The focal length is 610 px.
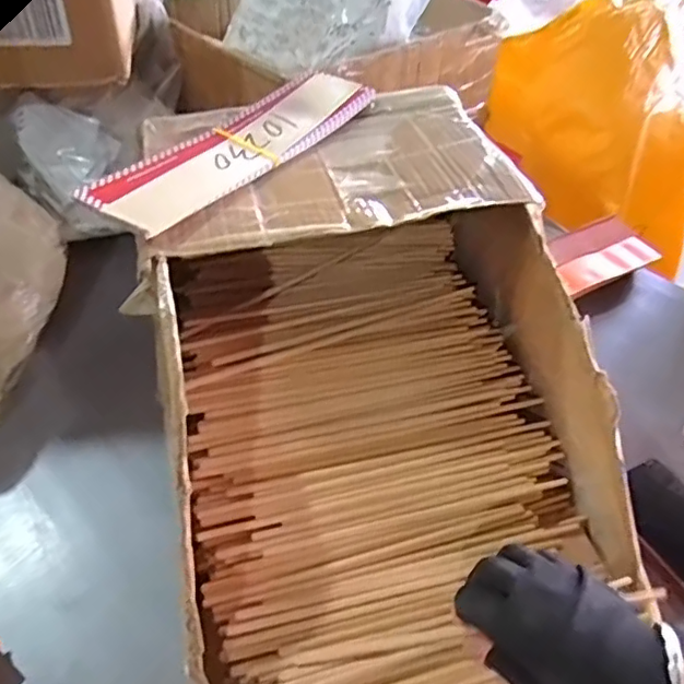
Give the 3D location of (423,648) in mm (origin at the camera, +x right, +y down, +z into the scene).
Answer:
(51, 193, 381)

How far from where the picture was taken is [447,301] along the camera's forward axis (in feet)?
1.741

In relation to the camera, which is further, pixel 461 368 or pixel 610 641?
pixel 461 368

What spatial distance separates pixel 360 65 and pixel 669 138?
571 millimetres

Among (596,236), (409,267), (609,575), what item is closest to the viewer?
(609,575)

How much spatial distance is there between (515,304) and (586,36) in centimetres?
61.1

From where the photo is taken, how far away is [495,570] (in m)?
0.370

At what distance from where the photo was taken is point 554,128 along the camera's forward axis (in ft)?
3.149

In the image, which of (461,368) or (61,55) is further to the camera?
(61,55)

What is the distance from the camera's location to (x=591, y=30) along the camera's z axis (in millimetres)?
898

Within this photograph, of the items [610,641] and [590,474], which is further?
[590,474]

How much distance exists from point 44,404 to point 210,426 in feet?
0.727

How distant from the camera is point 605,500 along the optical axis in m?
0.463

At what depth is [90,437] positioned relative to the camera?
549 millimetres

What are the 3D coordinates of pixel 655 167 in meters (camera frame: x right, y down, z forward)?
(0.505, -0.281, 0.979)

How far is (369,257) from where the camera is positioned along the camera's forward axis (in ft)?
1.873

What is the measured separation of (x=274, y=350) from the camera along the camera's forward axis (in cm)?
46.7

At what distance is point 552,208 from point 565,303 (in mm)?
622

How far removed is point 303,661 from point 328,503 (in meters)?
0.104

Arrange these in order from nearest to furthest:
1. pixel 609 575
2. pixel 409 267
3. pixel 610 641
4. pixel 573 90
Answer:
pixel 610 641, pixel 609 575, pixel 409 267, pixel 573 90

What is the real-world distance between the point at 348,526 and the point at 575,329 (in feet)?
0.721

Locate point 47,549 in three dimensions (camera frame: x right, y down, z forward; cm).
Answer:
(-23.7, 16.6, 48.8)

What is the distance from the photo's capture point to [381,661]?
377 mm
